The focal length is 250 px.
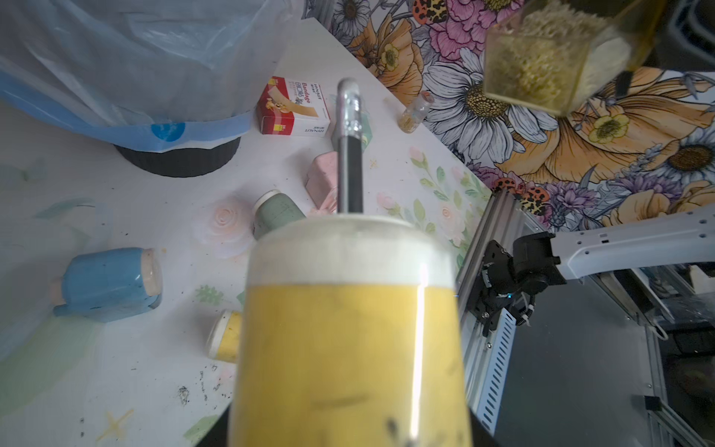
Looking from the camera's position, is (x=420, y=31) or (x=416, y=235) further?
(x=420, y=31)

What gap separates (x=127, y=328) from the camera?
0.295 metres

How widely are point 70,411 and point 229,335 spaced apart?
17.2cm

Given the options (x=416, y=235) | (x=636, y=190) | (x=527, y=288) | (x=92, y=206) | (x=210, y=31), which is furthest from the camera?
(x=636, y=190)

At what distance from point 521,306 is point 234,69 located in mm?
648

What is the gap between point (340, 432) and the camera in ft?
0.130

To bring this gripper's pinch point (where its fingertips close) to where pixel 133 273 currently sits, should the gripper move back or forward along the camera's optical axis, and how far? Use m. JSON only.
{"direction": "forward", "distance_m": 0.158}

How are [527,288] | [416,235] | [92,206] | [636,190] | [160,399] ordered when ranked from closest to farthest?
[416,235]
[160,399]
[92,206]
[527,288]
[636,190]

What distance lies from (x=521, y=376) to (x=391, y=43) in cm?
80.4

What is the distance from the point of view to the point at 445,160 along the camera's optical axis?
2.251ft

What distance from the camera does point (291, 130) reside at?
0.498 meters

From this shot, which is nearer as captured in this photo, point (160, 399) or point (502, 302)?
point (160, 399)

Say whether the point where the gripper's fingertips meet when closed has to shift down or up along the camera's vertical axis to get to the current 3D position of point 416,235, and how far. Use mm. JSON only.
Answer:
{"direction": "up", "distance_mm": 47}

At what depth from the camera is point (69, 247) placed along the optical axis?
307 mm

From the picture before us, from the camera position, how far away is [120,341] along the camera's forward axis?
11.35 inches

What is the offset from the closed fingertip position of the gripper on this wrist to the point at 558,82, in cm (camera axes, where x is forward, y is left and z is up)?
(1.3, -9.0, 10.4)

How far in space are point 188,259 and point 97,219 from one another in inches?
4.78

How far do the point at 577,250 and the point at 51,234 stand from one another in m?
0.733

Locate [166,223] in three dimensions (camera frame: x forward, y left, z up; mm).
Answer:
(358, 261, -9)

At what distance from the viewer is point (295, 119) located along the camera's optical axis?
1.576 ft

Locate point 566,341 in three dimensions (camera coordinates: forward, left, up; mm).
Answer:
(572, -495, -266)

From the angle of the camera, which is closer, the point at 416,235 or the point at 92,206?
the point at 416,235

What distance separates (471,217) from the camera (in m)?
0.624

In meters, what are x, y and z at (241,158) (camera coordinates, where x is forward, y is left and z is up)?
(0.448, 0.193, 0.097)

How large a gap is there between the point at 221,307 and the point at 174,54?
0.277 metres

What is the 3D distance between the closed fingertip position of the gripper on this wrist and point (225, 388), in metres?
0.299

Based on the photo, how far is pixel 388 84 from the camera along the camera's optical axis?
0.775 m
